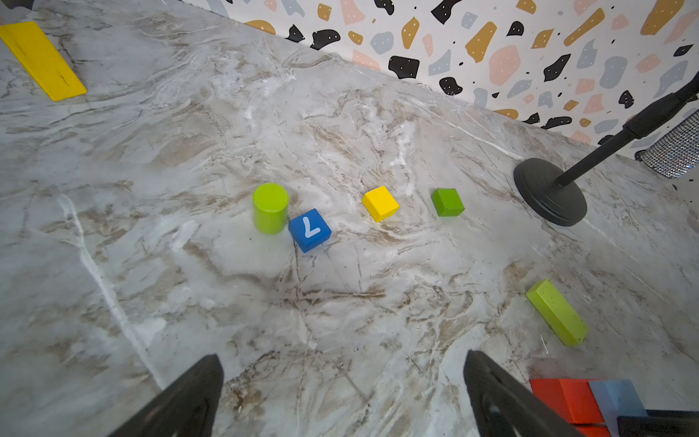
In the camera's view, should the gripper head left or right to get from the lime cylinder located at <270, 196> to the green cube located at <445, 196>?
Right
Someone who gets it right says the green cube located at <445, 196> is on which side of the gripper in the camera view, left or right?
Right
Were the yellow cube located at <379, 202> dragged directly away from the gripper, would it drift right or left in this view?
Right
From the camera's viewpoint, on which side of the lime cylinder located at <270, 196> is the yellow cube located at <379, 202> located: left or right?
Right
